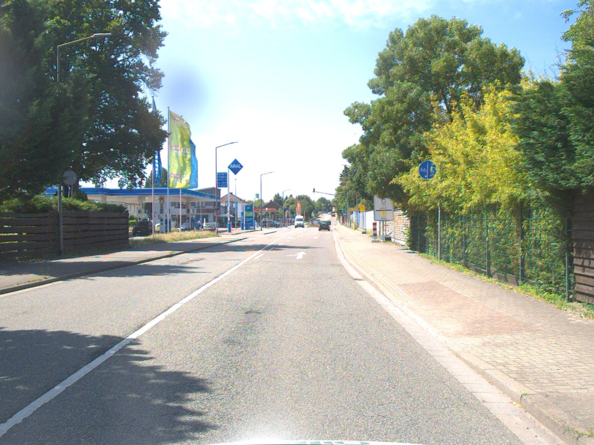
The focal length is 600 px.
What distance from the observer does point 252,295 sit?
12.6m

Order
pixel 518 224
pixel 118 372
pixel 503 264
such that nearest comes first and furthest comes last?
pixel 118 372 → pixel 518 224 → pixel 503 264

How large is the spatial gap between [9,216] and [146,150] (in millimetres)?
14650

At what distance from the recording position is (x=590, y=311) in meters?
8.82

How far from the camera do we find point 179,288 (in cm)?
1390

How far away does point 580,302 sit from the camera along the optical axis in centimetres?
999

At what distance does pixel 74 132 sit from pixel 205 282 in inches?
307

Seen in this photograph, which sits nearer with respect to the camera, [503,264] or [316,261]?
[503,264]

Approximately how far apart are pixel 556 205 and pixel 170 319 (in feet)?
21.7

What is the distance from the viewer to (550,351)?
22.5 feet

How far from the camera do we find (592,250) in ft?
31.8

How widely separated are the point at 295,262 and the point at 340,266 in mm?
2191

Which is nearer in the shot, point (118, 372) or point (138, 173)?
point (118, 372)

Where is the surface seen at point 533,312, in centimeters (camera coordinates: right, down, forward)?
(370, 133, 942)

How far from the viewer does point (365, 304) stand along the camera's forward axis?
11.3 metres

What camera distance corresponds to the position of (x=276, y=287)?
13.9m

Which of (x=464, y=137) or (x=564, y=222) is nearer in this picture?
(x=564, y=222)

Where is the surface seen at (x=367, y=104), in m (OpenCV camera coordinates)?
(3.39, -5.42, 28.81)

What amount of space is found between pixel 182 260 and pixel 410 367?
18.7 meters

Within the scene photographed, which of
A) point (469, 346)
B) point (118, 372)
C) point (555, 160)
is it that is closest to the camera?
point (118, 372)

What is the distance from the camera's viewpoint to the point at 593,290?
32.0 ft

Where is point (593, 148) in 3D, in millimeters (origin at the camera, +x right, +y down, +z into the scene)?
(3950, -937, 8037)

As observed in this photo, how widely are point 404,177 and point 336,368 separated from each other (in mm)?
16725
